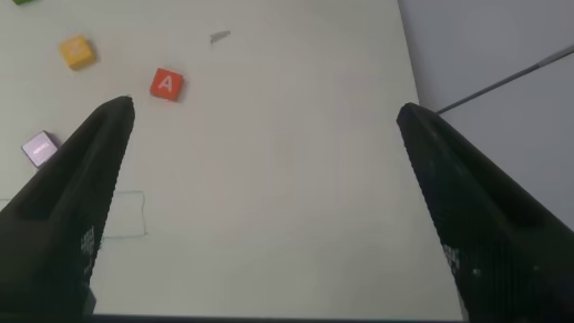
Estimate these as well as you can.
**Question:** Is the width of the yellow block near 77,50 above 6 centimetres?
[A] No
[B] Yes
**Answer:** A

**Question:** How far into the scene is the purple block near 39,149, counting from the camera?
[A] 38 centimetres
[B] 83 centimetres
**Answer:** A

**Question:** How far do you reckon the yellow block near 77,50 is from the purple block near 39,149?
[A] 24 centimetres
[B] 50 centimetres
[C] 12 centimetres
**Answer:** C

